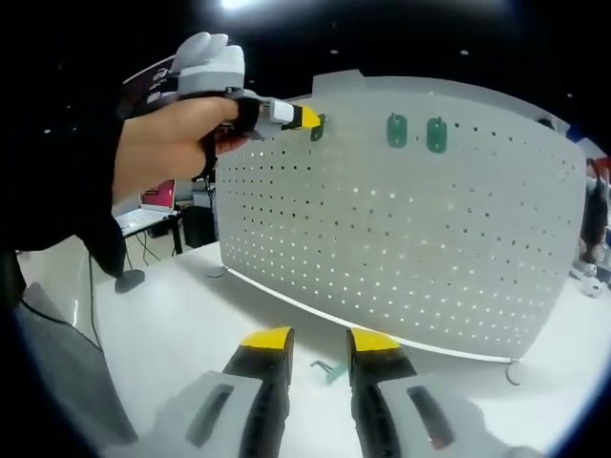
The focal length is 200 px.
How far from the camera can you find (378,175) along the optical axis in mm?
246

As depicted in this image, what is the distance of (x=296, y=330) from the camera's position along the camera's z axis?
1.030 feet

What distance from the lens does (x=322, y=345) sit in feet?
0.93

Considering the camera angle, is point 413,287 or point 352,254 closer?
point 413,287

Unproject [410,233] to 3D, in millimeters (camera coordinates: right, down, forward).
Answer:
(122, 0, 241)

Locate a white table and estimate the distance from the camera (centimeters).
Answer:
(172, 334), 24.9 centimeters

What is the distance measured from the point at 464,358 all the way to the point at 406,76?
3.27 metres

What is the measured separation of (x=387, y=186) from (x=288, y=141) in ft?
0.57

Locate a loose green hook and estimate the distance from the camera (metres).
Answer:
(330, 370), 0.234 metres

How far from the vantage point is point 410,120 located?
204mm

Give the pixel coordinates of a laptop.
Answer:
(144, 215)

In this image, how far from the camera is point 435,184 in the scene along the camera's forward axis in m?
0.21

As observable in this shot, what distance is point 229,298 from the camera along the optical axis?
0.38 meters

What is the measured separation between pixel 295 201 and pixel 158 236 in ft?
11.68

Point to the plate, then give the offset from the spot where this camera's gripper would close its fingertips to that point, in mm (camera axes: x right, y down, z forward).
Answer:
(401,248), offset (102, -35, 124)

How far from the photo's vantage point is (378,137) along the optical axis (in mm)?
232

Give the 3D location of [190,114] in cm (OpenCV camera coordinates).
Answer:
(-9.6, -9.1, 11.2)

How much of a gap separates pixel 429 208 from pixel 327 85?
3340 millimetres

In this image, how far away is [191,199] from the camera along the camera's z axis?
3.20 m

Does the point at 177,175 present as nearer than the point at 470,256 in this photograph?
Yes

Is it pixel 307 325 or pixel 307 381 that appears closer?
pixel 307 381
